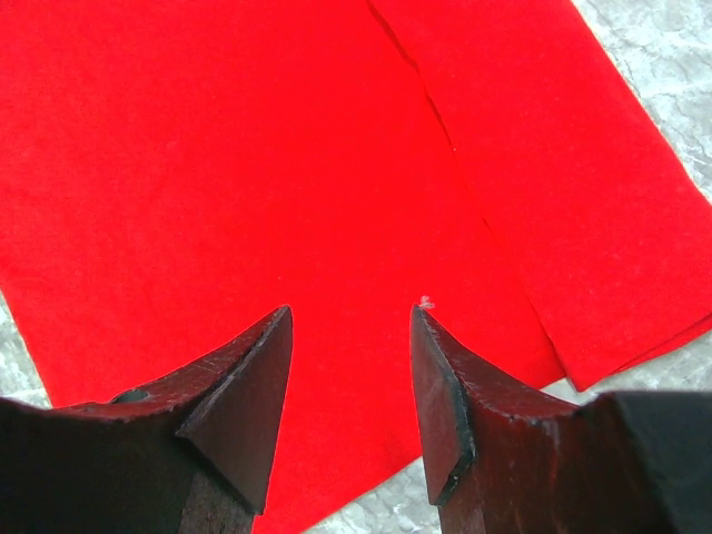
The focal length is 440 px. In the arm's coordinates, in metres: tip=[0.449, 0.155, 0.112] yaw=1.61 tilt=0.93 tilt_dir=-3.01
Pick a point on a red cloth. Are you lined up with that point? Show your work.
Red cloth: pixel (216, 161)
Spot straight below the gripper: (377, 306)
Offset right in the picture ≈ -0.096 m
Offset up in the picture ≈ 0.085 m
Picture right, in the arm's axes = (cos(yaw), sin(yaw)) = (cos(1.61), sin(1.61)) = (-0.039, 0.999)
Picture up, in the arm's axes = (-sin(yaw), cos(yaw)) = (-0.999, -0.039)
Move = offset right * picture right + offset up * picture up = -0.096 * (-0.039, 0.999) + 0.085 * (-0.999, -0.039) = (-0.081, -0.099) m
New position = tip + move = (0.449, 0.155) + (-0.081, -0.099) = (0.368, 0.056) m
Distance to move = sqrt((-0.081)^2 + (-0.099)^2) = 0.128 m
Lined up (within 0.02 m)? 0.128 >= 0.02, so no
